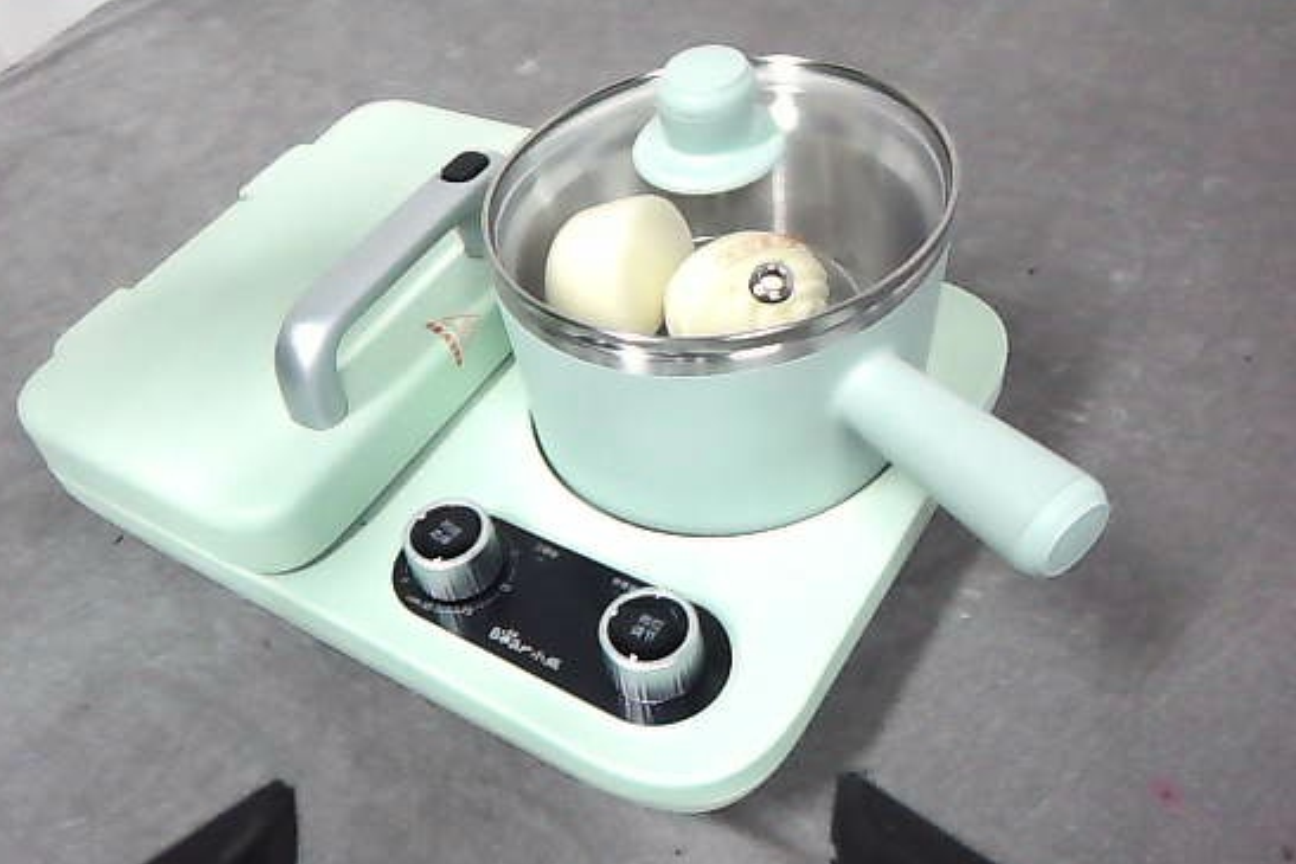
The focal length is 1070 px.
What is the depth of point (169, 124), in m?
0.756
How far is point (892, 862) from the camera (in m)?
0.100
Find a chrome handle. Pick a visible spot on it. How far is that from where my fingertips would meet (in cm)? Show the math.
Where the fingertips would meet: pixel (567, 814), depth: about 12.3 cm
Chrome handle: pixel (441, 204), depth: about 41.1 cm
Ahead = object depth - fingertip depth = 41.1 - 12.3 = 28.8 cm
Right of the fingertips: about -4.6 cm
Down from the fingertips: about -16.5 cm
Straight-line distance = sqrt(ahead^2 + right^2 + down^2) = sqrt(28.8^2 + (-4.6)^2 + (-16.5)^2) = 33.5 cm
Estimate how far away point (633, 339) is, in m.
0.319
